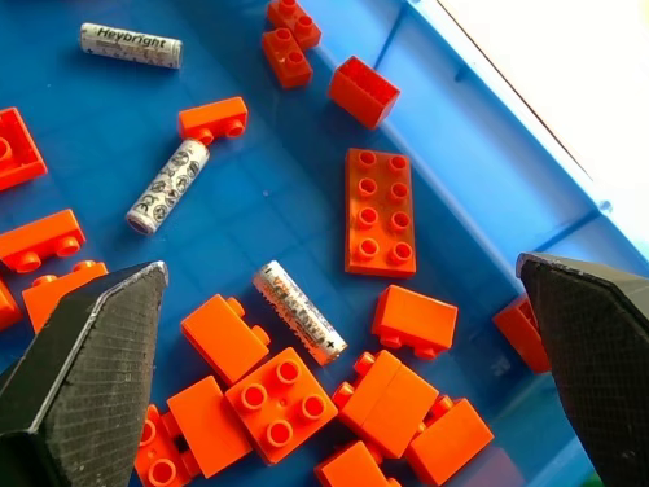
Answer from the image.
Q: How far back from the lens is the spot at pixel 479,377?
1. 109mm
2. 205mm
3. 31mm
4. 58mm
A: 2. 205mm
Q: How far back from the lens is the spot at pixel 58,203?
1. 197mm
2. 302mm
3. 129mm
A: 1. 197mm
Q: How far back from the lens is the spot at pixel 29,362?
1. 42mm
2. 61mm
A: 2. 61mm
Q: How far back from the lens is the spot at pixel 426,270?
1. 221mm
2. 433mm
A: 1. 221mm
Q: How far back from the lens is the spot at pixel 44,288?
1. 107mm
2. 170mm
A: 2. 170mm
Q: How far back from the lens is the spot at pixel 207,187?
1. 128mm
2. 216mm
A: 2. 216mm
